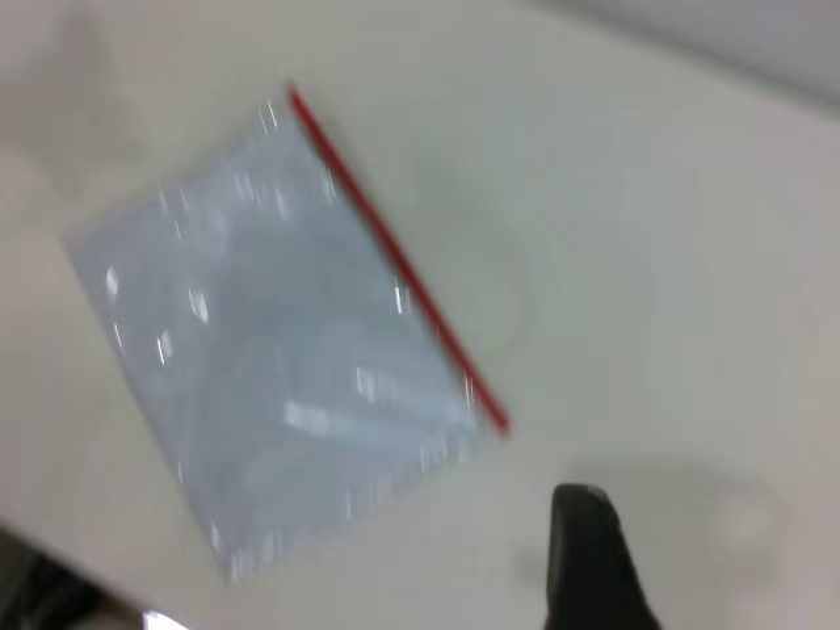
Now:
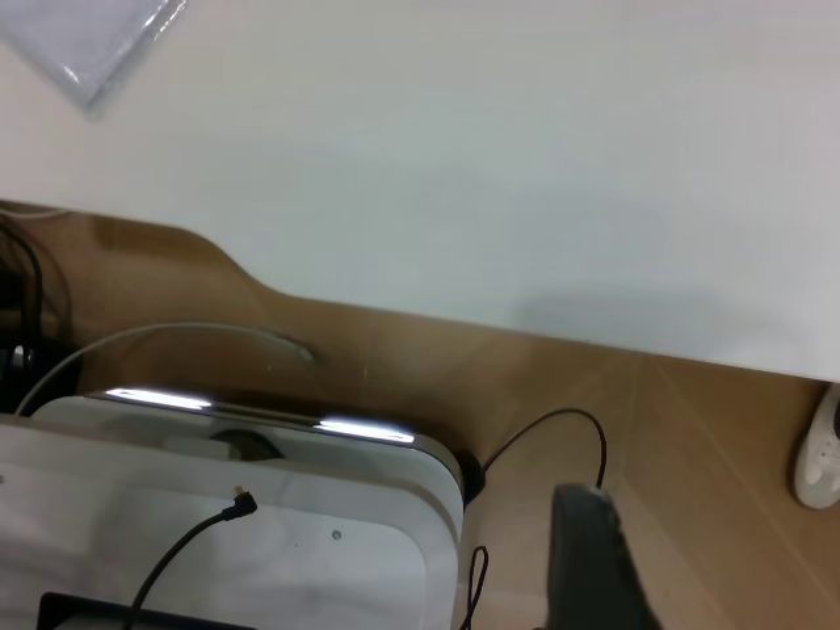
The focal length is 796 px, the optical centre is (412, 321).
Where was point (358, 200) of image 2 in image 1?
out of view
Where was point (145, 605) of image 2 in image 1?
out of view
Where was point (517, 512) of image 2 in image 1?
out of view
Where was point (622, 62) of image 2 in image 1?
out of view
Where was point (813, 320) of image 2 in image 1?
out of view
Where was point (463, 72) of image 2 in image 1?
out of view
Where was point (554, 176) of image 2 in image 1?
out of view
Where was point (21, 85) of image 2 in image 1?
[186, 548]
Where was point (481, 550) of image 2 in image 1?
out of view
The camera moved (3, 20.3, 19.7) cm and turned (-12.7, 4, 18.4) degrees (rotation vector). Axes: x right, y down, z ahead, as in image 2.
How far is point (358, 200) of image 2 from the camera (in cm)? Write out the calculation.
In image 1: out of view, so can't triangulate
Depth ≈ 39.5 cm
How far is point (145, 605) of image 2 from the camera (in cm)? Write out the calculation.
In image 1: out of view, so can't triangulate
Depth ≈ 64.2 cm
